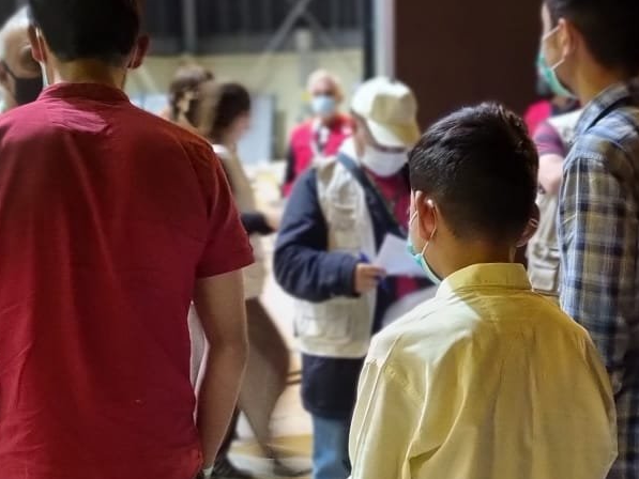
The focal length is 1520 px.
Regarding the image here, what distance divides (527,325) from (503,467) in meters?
0.20

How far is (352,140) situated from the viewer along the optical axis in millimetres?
4767

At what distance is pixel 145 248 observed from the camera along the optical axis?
2.27 meters

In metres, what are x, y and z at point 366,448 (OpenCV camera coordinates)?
(0.07, 0.29, 2.08)

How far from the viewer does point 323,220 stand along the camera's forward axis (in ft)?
14.9

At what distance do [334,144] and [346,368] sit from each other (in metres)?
5.24

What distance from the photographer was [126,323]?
2.27 m

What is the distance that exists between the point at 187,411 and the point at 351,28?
25.0 meters

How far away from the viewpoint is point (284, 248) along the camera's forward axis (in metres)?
4.48

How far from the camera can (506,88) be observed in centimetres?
842

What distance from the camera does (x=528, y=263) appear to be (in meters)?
3.02

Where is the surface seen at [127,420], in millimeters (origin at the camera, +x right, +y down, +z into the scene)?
(-286, 273, 2286)

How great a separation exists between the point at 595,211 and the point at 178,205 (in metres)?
0.71

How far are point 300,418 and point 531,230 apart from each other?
418 centimetres

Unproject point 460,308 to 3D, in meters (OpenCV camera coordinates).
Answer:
(0.20, 0.10, 2.09)

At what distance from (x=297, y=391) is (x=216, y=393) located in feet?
13.2

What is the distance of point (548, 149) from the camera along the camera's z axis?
3.60m

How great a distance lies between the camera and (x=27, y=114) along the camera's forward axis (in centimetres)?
228
